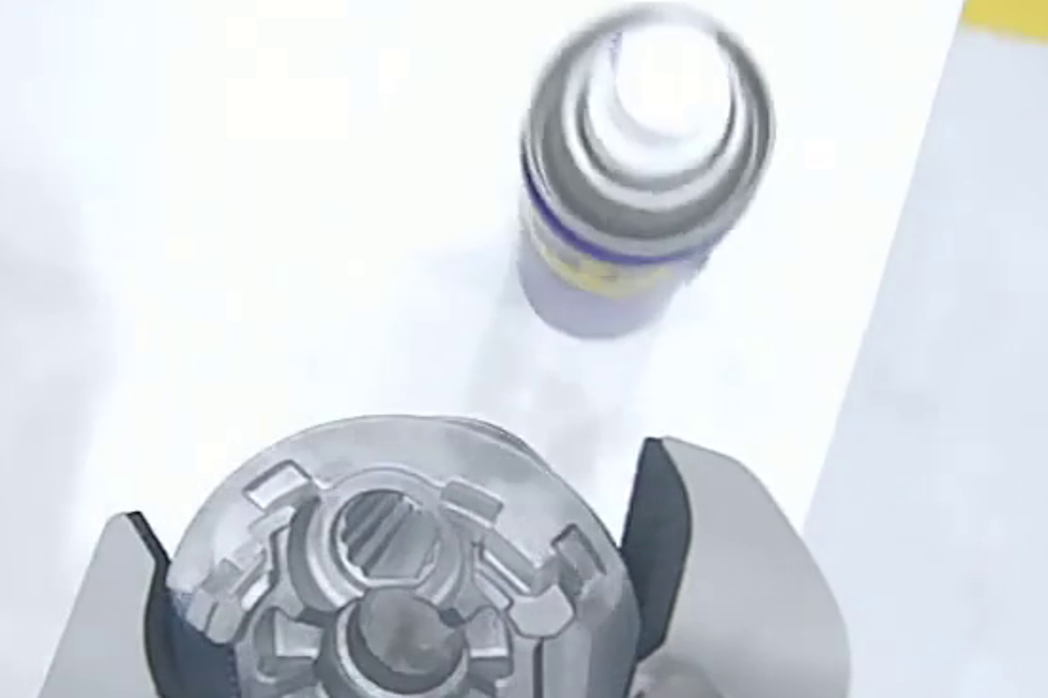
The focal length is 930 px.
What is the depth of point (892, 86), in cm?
24.1
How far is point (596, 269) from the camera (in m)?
0.178
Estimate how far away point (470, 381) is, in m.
0.255
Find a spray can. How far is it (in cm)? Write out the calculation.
Location: (647, 175)
Edge pixels: (545, 68), (730, 233)
Apparent size = sqrt((730 - 545)**2 + (233 - 68)**2) = 248 px
True size ~ 4.3 cm
Distance = focal length * true size / apparent size = 930 * 4.3 / 248 = 16.1 cm
